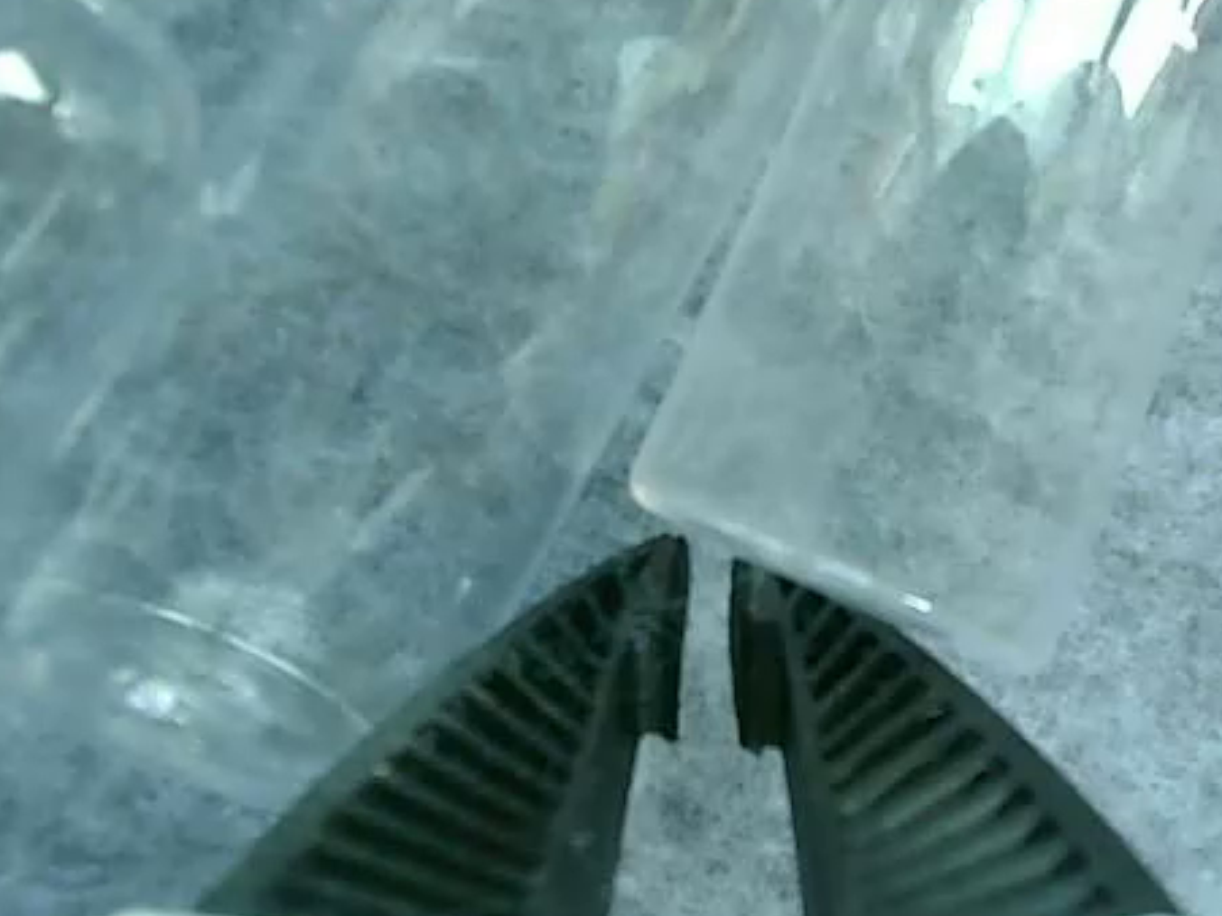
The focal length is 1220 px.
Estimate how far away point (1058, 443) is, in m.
0.139
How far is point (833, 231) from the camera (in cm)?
13.5
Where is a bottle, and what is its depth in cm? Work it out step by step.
Location: (900, 418)
Endpoints: (825, 49), (1221, 219)
Size in the image = sqrt((1221 - 825)**2 + (219 - 49)**2) = 431 px
True size ~ 5.1 cm
Distance = focal length * true size / size in the image = 1220 * 5.1 / 431 = 14.4 cm
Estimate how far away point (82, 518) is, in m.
0.120
